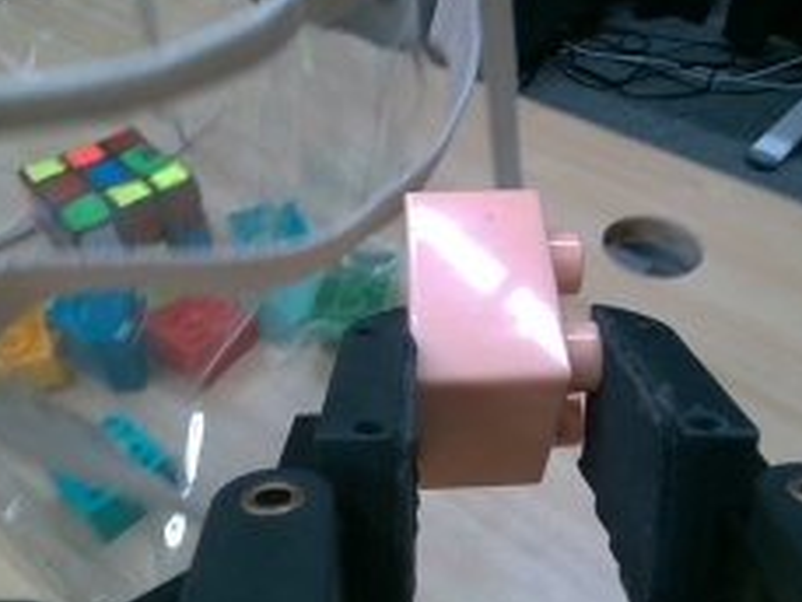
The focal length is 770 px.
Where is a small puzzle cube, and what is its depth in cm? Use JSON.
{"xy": [113, 194], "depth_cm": 30.9}
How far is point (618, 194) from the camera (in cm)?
41.7
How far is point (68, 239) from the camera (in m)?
0.301
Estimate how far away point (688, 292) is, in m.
0.361
